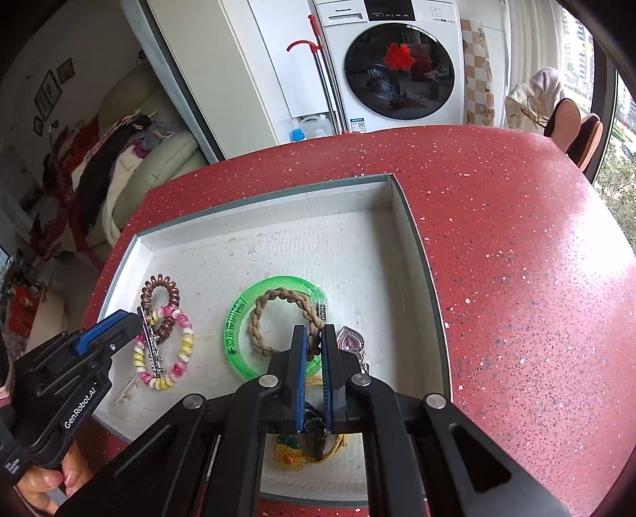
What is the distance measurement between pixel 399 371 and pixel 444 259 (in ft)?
0.291

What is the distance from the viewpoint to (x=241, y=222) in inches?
8.77

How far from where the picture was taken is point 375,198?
0.630 ft

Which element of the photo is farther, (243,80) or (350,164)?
(243,80)

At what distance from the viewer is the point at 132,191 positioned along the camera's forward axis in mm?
699

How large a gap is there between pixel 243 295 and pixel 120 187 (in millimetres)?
982

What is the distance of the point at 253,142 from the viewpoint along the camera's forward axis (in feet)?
2.912

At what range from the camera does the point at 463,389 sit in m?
0.112

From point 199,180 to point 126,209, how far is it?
0.673 meters

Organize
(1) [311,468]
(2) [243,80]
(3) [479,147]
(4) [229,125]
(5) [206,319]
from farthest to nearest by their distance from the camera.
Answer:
1. (4) [229,125]
2. (2) [243,80]
3. (3) [479,147]
4. (5) [206,319]
5. (1) [311,468]

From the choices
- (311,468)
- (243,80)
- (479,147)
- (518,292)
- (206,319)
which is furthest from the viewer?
(243,80)

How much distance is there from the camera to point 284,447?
0.110 m

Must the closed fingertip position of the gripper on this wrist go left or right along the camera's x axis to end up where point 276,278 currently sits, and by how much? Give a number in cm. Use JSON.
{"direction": "left", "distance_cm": 2.5}

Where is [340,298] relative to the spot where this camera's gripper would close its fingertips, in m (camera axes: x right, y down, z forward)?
(0.018, -0.018, 0.036)

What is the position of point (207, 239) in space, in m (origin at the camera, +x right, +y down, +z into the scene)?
(-0.108, -0.034, 0.239)

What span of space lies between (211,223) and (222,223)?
1.3 centimetres

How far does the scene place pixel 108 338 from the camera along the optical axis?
0.405ft

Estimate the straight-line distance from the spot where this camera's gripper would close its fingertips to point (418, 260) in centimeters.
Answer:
7.5

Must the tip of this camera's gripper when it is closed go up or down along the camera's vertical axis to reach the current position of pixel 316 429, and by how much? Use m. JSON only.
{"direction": "down", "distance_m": 0.045}

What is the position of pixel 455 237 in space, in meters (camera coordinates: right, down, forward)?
(0.115, -0.027, 0.169)

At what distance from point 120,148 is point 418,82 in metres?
1.345

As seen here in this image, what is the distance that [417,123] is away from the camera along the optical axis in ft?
3.047

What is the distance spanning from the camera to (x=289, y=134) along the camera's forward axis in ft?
3.420

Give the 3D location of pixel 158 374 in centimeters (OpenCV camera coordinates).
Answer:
(-12.2, 8.3, 15.5)

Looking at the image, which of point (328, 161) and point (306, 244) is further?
point (328, 161)

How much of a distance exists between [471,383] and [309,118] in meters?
1.274

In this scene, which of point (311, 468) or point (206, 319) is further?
point (206, 319)
